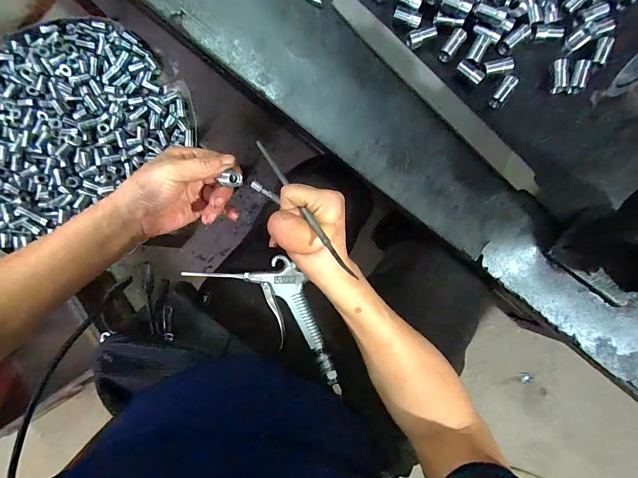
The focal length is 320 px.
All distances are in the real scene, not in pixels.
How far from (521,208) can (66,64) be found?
2.132 feet

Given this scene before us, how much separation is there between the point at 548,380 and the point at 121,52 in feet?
3.95

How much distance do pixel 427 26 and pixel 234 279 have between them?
0.35 meters

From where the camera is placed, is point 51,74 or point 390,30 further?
point 51,74

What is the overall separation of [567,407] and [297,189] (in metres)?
1.04

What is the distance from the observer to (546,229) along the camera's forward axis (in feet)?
0.99

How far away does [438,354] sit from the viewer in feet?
1.08

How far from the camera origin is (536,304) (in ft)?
1.01

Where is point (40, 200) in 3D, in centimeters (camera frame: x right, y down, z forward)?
(-42.4, -5.9, 49.5)

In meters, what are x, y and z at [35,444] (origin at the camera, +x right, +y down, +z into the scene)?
(-0.743, 0.537, 0.850)

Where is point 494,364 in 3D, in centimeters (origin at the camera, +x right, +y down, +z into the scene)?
(49.2, 35.3, 91.2)

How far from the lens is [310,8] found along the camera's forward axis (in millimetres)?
310

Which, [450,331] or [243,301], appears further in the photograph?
[243,301]

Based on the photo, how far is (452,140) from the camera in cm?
30.9

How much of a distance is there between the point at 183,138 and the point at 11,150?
0.26 meters

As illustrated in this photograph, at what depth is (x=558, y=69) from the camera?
0.977ft

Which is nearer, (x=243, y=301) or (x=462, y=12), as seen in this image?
(x=462, y=12)

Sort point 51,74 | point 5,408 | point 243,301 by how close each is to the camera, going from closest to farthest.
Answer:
point 243,301
point 51,74
point 5,408

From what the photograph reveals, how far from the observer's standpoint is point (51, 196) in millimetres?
499

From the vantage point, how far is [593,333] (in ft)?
1.00

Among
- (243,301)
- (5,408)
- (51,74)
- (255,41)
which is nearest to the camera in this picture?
(255,41)

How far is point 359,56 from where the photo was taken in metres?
0.31

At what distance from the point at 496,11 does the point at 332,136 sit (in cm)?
17.6
